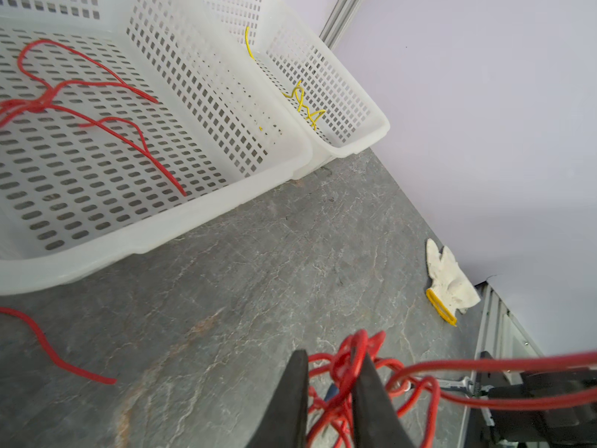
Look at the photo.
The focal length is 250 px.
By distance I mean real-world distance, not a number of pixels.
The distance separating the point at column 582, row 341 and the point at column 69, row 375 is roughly 34.1 inches.
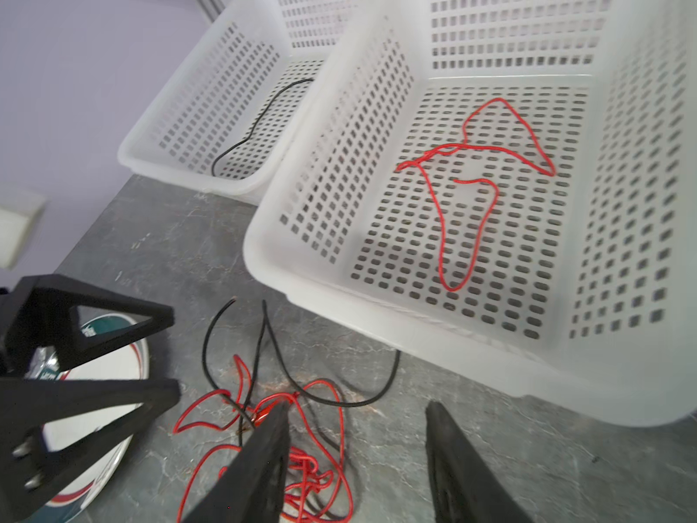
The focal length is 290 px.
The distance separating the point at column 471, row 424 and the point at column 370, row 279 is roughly 5.5 inches.
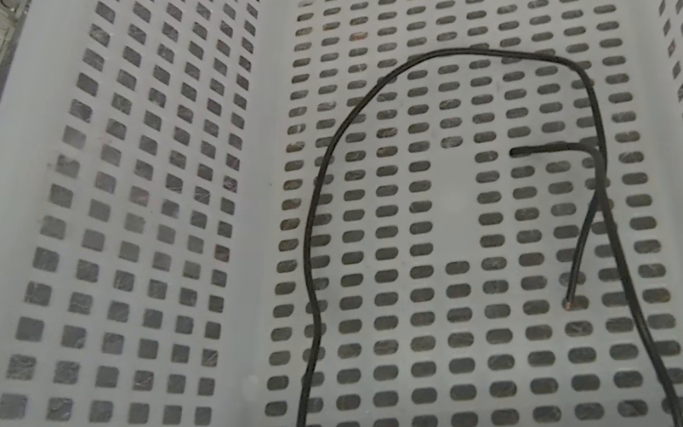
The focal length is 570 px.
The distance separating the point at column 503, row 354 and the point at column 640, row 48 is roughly 5.6 inches.
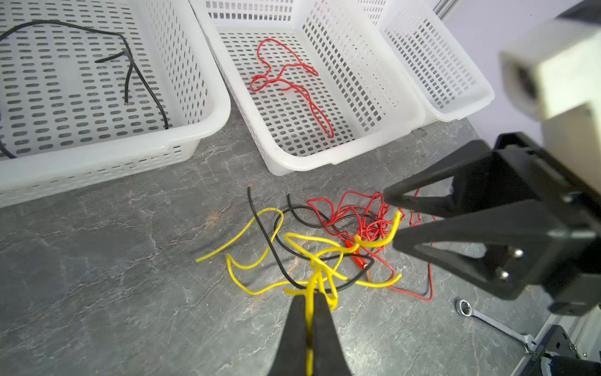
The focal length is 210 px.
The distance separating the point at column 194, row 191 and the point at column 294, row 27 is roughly 14.6 inches.
